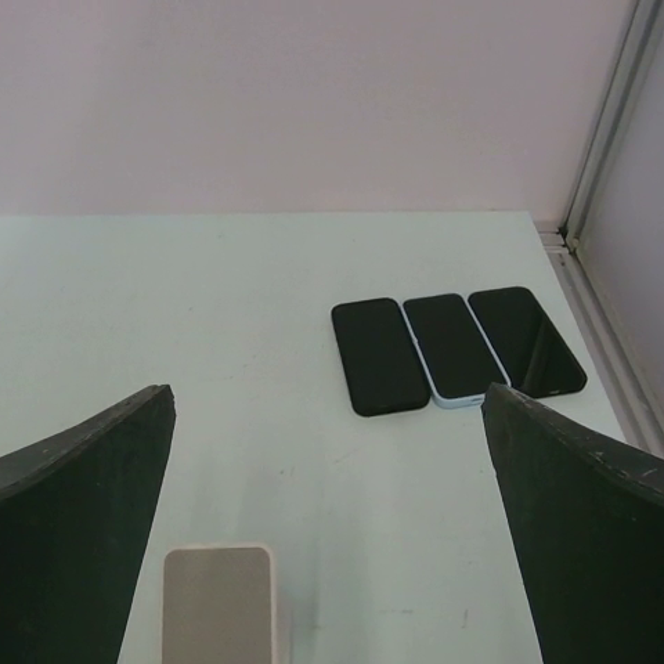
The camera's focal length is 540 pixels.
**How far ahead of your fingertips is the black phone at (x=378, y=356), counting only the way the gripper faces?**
24.7 centimetres.

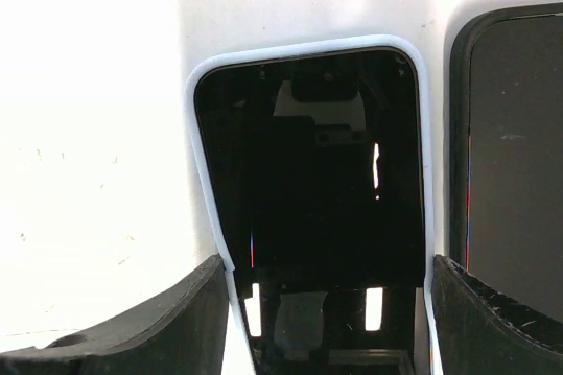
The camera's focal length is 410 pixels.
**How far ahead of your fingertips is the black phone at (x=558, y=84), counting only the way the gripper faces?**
3.9 centimetres.

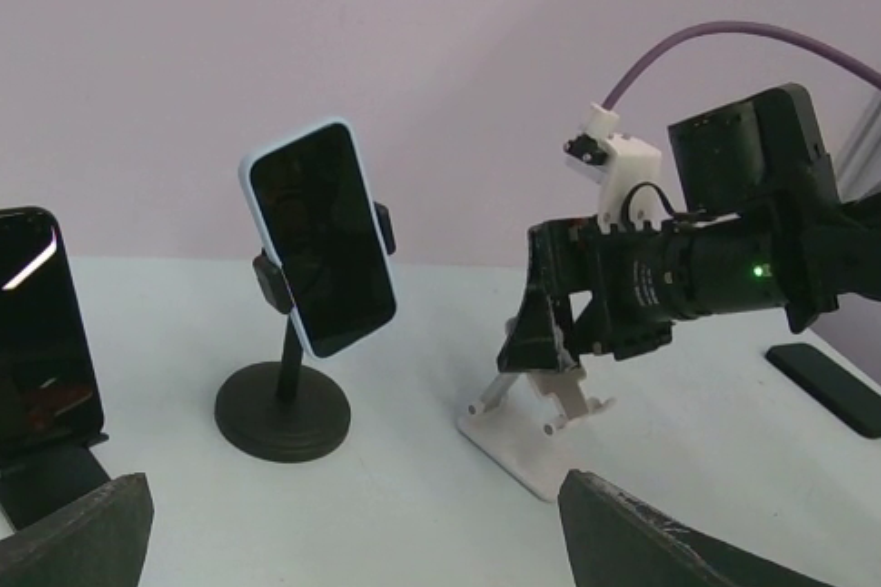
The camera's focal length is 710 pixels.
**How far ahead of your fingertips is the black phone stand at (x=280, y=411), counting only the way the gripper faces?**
27.3 centimetres.

